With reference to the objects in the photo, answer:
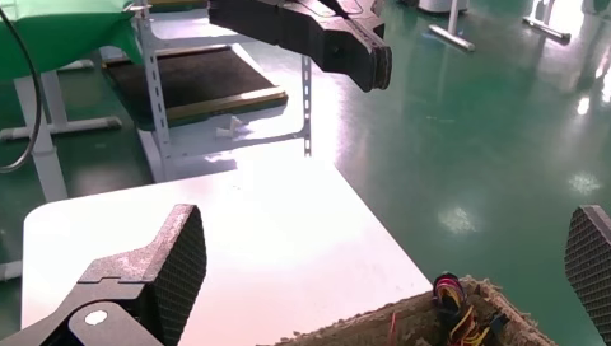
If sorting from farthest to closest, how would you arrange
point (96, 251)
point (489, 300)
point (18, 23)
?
1. point (18, 23)
2. point (96, 251)
3. point (489, 300)

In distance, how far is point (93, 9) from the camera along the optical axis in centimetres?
141.9

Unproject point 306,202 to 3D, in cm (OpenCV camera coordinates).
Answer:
(0.3, 5.6, 103.7)

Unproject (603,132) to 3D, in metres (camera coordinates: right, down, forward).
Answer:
(1.556, -0.210, 2.777)

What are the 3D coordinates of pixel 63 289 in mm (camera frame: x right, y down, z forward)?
(-362, 176, 858)

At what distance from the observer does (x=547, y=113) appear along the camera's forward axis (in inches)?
116.18

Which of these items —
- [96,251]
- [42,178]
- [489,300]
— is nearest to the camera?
[489,300]

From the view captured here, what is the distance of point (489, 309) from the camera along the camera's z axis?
0.46 meters

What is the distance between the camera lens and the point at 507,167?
8.153 ft

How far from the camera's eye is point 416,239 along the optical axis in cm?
203.4

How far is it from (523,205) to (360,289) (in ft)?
5.28

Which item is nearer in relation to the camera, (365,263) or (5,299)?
(365,263)

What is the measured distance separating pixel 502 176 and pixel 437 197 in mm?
368

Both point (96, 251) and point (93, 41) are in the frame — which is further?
point (93, 41)

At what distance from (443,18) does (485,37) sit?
0.52 meters

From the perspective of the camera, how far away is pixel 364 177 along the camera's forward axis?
239.7 cm

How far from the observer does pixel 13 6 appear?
1.41 m

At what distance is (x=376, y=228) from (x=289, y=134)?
93.6 cm

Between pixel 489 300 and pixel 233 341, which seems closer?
pixel 489 300

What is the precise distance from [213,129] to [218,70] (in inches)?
14.17

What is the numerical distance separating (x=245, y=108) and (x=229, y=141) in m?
0.19

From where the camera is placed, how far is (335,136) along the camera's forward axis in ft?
8.91

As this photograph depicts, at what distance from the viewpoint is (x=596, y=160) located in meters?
2.55
